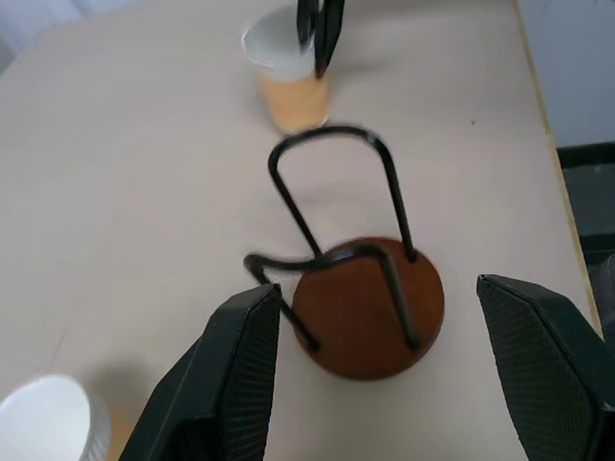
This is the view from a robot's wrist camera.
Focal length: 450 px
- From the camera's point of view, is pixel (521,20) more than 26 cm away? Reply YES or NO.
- YES.
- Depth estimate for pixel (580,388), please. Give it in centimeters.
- Depth: 6.0 cm.
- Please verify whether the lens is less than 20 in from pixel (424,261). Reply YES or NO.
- YES.
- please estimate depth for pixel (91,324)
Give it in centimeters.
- Depth: 34.9 cm.
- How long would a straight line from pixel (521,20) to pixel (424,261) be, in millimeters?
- Around 276 mm.
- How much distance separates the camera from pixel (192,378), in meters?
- Around 0.067 m.
